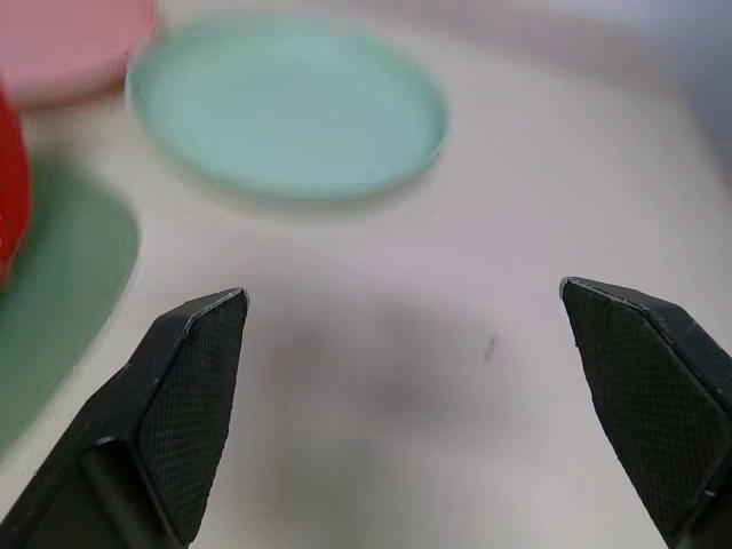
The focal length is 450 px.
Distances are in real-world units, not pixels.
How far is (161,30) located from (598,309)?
365 mm

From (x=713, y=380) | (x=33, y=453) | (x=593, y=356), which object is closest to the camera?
(x=713, y=380)

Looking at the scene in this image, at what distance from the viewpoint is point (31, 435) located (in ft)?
0.50

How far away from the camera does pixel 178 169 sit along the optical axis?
23.7 cm

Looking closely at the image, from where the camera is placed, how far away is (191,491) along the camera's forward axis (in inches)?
2.75

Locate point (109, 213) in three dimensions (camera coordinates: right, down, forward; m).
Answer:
(-0.121, -0.029, 0.216)

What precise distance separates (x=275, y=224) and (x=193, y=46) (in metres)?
0.16

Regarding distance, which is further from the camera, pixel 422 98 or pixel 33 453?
pixel 422 98

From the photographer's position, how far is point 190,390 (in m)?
0.07

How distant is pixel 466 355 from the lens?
0.594 ft

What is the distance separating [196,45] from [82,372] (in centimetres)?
23.2

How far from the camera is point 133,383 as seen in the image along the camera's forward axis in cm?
6.3

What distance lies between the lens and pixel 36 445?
0.15 meters

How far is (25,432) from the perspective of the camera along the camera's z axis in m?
0.15

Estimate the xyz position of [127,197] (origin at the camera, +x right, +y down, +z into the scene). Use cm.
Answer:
(-11.6, -3.8, 22.3)

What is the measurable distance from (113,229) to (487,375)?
0.588 feet

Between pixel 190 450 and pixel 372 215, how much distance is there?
0.19 m

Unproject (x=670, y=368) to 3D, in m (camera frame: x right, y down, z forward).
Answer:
(0.047, 0.014, 0.067)

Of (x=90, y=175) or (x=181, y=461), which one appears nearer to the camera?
(x=181, y=461)

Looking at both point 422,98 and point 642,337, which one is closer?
point 642,337

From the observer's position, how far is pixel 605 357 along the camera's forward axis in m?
0.09

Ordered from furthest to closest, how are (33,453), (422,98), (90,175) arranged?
1. (422,98)
2. (90,175)
3. (33,453)

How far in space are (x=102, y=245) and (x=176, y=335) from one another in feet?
0.53
